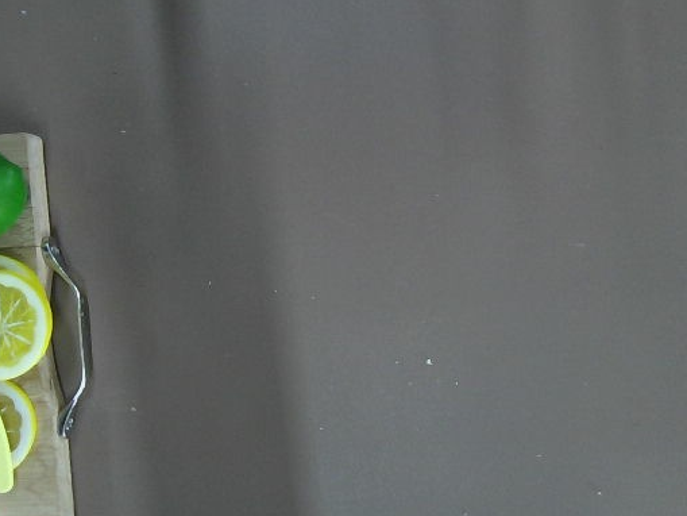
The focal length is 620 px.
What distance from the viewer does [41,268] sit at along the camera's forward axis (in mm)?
357

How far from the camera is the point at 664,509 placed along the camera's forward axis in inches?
14.36

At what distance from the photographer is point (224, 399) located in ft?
1.217

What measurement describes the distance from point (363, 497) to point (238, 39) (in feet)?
0.911

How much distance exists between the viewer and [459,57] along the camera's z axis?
35.4 centimetres

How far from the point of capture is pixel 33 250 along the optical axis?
1.162 ft

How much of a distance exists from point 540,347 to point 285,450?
160mm

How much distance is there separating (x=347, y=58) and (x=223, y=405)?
0.707 feet

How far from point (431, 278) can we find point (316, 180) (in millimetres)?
88

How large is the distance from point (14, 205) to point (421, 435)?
0.259 m

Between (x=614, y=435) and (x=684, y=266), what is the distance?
104 millimetres

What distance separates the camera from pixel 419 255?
1.186 feet

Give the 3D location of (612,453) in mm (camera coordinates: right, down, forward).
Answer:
(154, 112, 364)

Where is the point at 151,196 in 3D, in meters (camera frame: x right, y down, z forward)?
(-0.113, -0.036, 0.365)

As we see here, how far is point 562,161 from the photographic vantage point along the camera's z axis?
1.165ft

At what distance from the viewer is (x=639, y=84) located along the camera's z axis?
35.1 centimetres

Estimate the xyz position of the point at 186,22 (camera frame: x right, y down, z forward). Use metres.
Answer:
(-0.091, -0.137, 0.358)

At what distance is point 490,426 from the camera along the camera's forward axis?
36.6 centimetres
